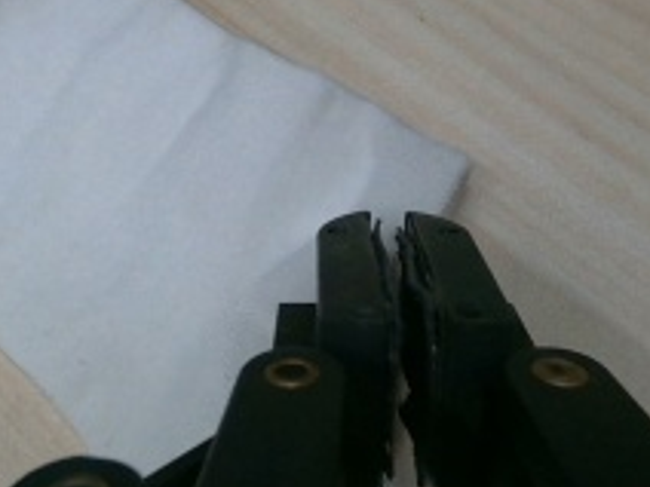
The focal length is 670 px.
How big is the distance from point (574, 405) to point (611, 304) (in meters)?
0.069

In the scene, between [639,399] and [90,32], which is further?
[90,32]

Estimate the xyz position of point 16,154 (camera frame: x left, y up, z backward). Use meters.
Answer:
(0.068, 0.020, -0.146)

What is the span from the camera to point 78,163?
0.471ft

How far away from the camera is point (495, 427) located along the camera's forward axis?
7.2 cm

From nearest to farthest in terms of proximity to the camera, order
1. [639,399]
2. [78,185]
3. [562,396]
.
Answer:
[562,396]
[639,399]
[78,185]

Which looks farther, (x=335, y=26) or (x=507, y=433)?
(x=335, y=26)

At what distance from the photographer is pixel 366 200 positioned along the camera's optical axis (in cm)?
13.0

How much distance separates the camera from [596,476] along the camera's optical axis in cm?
5.3

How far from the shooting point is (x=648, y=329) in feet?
0.401

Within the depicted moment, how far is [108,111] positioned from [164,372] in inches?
2.30

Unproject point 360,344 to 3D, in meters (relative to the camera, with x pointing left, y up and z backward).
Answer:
(-0.004, -0.011, -0.075)

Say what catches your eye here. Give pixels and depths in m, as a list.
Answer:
- sock (96,166): 0.143 m

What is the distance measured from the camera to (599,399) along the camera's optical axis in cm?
6.3

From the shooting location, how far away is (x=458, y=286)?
80mm

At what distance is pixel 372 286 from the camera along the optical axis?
8.1 centimetres

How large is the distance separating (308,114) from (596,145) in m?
0.059

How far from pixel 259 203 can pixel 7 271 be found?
0.055m
